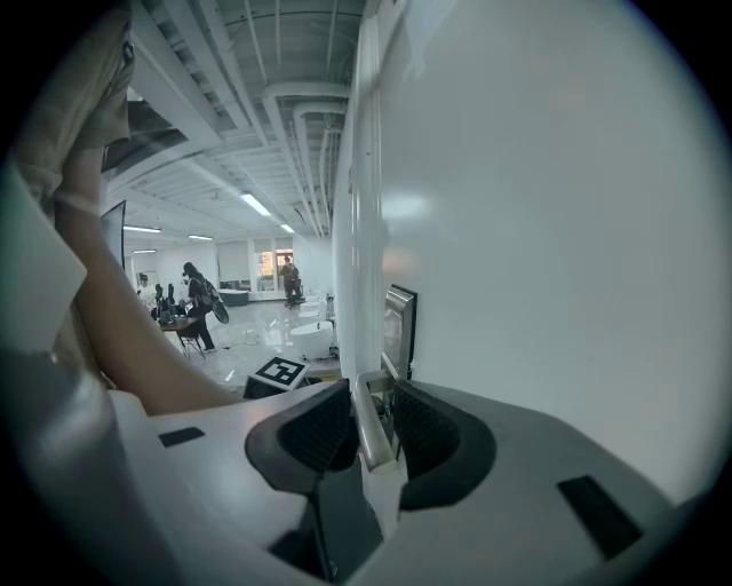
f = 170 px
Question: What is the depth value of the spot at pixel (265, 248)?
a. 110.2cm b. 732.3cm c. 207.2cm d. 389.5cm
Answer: d.

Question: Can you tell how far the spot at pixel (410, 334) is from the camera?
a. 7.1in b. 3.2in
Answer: a.

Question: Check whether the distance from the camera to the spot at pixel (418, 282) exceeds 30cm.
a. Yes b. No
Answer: b.

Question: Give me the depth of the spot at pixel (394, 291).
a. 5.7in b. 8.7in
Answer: b.

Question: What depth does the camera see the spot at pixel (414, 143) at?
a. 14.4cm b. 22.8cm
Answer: a.

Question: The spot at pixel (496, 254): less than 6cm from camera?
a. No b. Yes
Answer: a.

